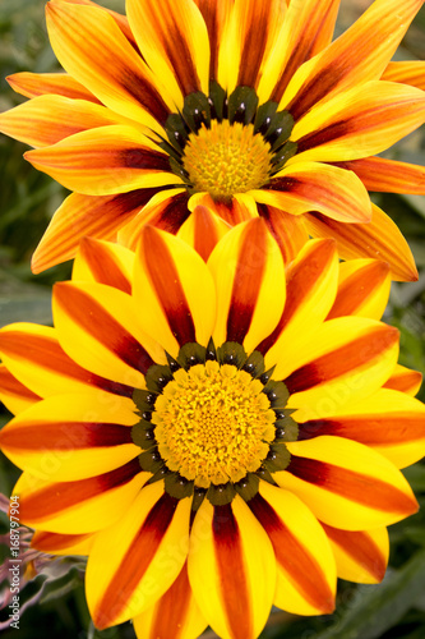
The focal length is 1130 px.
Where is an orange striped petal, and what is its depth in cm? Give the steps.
Location: (105, 161)
Opposite edges: (24, 156), (169, 164)
Size in the image = √((169 − 24)² + (164 − 156)²) = 145 px
Physical size ≈ 2.6 cm
Depth = focal length × physical size / size in the image = 1130 × 2.6 / 145 = 20.3 cm
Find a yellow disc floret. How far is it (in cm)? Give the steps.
Location: (213, 423)
Opposite edges: (192, 367), (235, 481)
Size in the image = √((235 − 192)² + (481 − 367)²) = 122 px
Physical size ≈ 2.1 cm
Depth = focal length × physical size / size in the image = 1130 × 2.1 / 122 = 19.5 cm
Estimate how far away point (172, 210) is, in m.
0.205
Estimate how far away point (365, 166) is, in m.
0.212
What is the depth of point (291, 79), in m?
0.211
